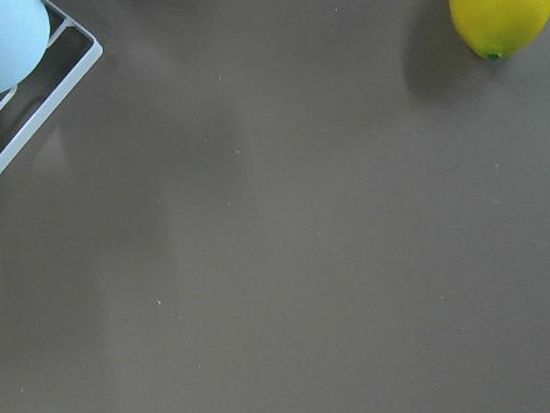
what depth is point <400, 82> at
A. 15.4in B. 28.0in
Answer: A.
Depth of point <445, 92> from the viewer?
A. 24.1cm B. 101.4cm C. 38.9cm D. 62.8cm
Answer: C.
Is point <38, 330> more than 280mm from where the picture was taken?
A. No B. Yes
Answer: B.
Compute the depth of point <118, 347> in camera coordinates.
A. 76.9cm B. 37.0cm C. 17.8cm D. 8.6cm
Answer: B.
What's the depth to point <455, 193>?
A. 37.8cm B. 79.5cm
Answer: A.
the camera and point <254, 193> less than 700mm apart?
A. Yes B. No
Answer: A.
